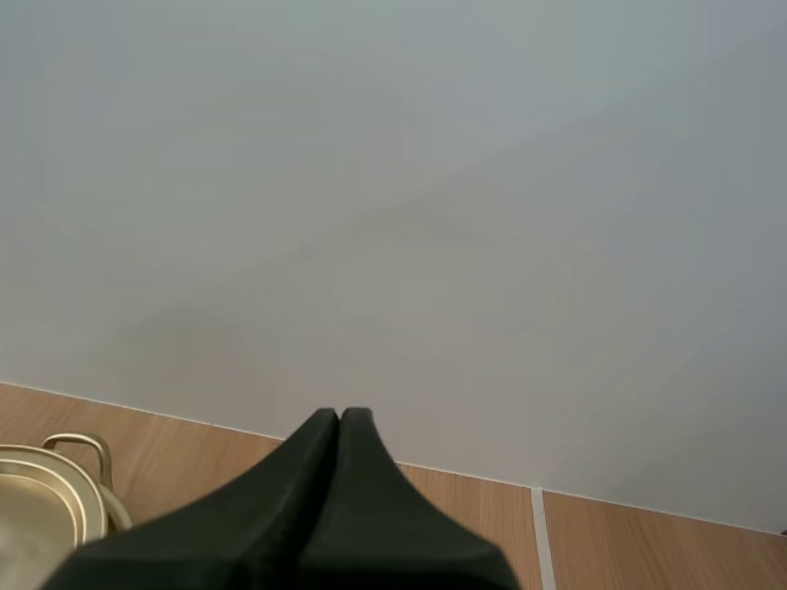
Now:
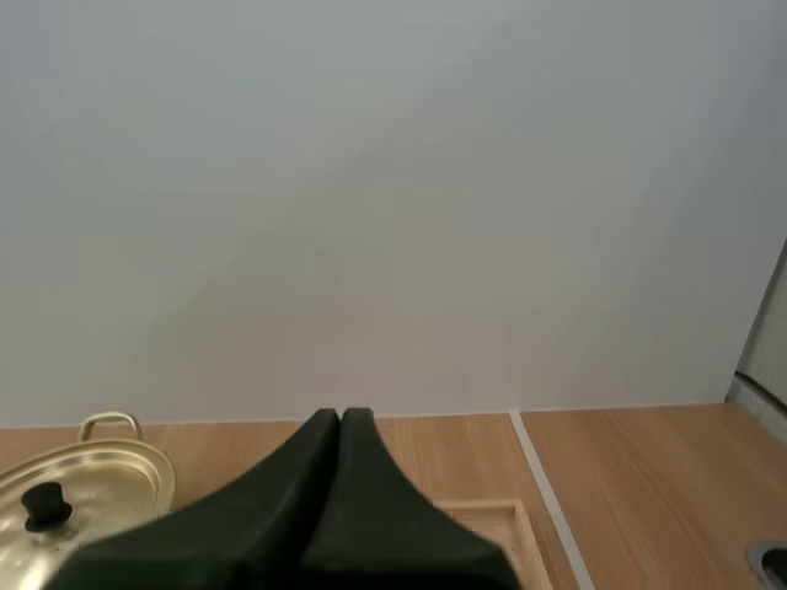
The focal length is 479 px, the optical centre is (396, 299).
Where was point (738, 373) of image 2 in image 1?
out of view
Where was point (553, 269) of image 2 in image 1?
[637, 371]
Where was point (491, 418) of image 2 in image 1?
[508, 491]
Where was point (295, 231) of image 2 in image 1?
[328, 264]
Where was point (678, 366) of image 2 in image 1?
[741, 490]
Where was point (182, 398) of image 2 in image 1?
[171, 395]
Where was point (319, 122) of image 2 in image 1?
[386, 143]
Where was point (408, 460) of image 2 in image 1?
hidden
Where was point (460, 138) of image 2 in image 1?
[574, 203]
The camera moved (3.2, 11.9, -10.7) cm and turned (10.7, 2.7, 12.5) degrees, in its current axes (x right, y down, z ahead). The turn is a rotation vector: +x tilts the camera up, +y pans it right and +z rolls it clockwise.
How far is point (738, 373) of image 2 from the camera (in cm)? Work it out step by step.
Same point in image 1: out of view, so can't triangulate
Depth by eye ≈ 56.3 cm
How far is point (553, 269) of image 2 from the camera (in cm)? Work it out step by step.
Same point in image 1: (637, 371)
Lens distortion: small
Corrected for the turn = (637, 371) rotated by (-10.7, -2.7, -12.5) degrees = (637, 409)
Disparity in y = 409 - 269 = 140 px
Pixels from centre = 409 - 299 = 110 px
Depth = (focal length * move down - pixels from centre * move ahead) / disparity = (479 * 11.9 - 110 * (-10.7)) / 140 = (5700.1 - (-1177)) / 140 = 6877.1 / 140 = 49.1 cm
